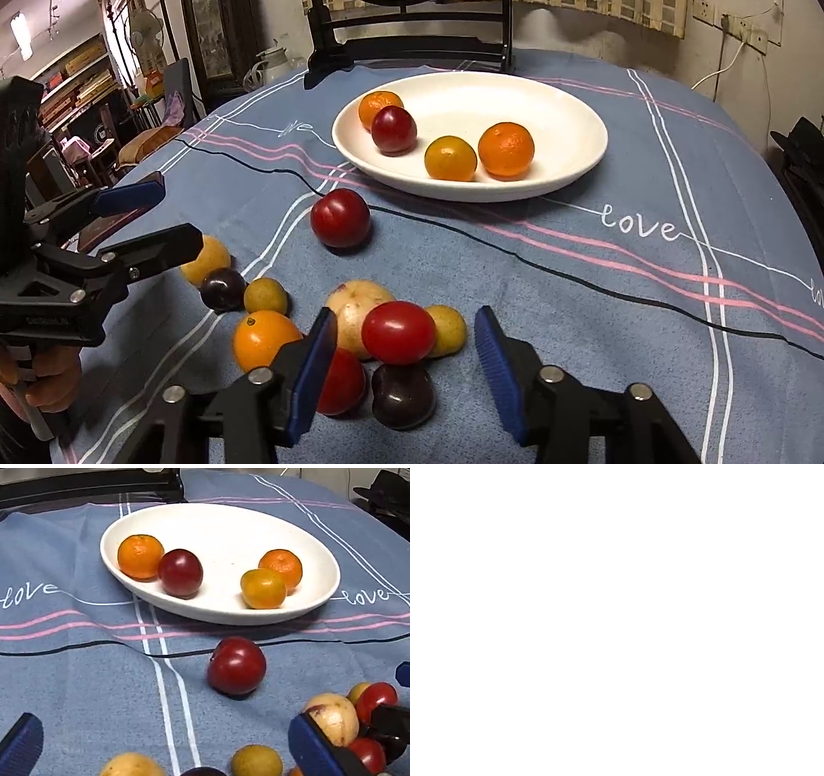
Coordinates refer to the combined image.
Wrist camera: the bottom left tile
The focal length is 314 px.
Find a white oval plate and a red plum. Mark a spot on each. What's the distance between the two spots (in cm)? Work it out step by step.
White oval plate: at (318, 548), depth ≈ 33.0 cm
Red plum: at (236, 666), depth ≈ 19.2 cm
Offset across the image ≈ 18.0 cm
Depth offset = 33.0 - 19.2 = 13.8 cm
Distance = √(offset across the image² + depth offset²) = √(18.0² + 13.8²) = 22.7 cm
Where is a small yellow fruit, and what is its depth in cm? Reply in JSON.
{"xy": [257, 767], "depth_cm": 14.6}
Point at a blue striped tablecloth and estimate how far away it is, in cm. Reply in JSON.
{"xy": [11, 670], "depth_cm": 21.3}
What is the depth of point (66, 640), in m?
0.232
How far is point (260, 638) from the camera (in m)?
0.247
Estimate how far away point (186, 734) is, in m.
0.184
